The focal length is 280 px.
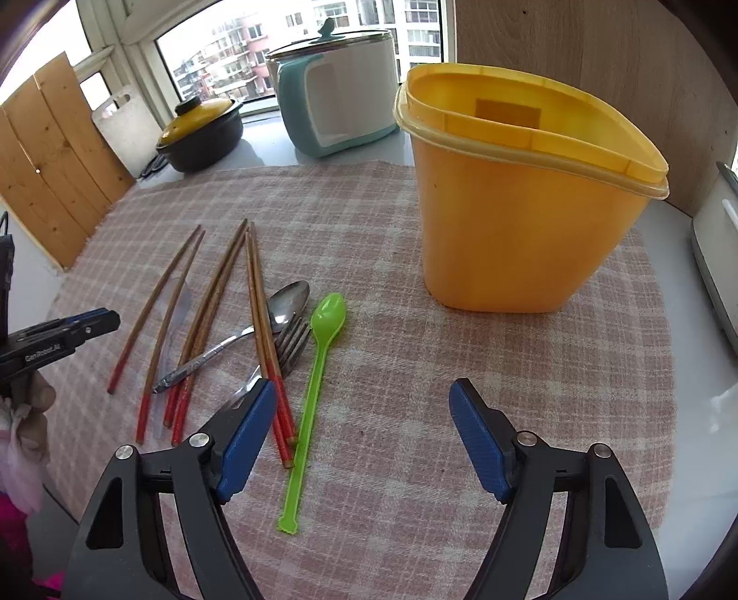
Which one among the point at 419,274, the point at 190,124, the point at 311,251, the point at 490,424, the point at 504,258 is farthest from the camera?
the point at 190,124

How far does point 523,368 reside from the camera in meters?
0.168

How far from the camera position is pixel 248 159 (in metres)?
0.365

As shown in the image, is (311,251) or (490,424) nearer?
(490,424)

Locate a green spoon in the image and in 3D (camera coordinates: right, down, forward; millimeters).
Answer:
(318, 369), at (-30, 42, 186)

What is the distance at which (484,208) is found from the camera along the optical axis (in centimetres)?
10.6

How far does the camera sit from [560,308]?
18.4 centimetres

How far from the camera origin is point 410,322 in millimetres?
197

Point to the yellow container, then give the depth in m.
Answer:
(526, 208), 0.098 m

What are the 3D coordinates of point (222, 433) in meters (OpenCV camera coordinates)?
(-0.043, 0.038, 0.071)

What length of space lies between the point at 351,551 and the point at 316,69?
0.410 m

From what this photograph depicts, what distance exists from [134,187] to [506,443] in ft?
2.397

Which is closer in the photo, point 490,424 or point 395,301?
point 490,424

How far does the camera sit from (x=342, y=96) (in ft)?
0.842

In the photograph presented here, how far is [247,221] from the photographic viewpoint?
0.916ft

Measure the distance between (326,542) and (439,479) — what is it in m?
0.081

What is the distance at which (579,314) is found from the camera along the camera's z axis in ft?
0.586

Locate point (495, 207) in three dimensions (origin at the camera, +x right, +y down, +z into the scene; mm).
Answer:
(54, -41, 103)

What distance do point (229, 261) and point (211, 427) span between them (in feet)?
0.698
